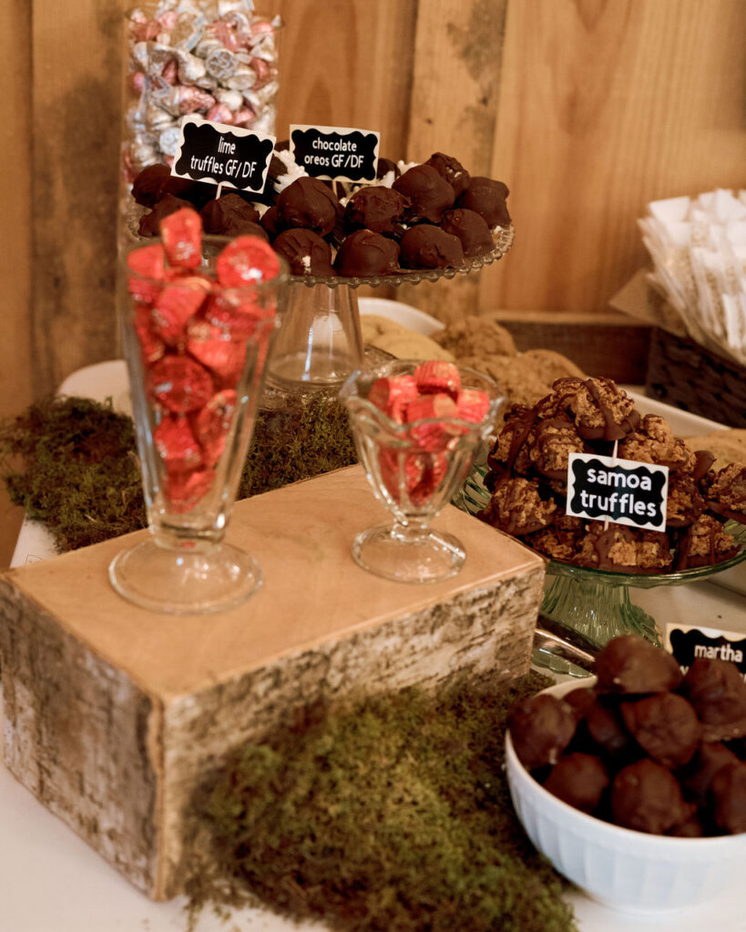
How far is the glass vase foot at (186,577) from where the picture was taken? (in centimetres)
75
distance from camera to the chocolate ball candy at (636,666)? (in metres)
0.70
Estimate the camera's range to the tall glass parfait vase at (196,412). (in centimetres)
70
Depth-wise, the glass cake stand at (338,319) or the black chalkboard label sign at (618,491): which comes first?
black chalkboard label sign
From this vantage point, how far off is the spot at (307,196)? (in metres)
0.93
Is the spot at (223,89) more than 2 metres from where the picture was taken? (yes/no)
No
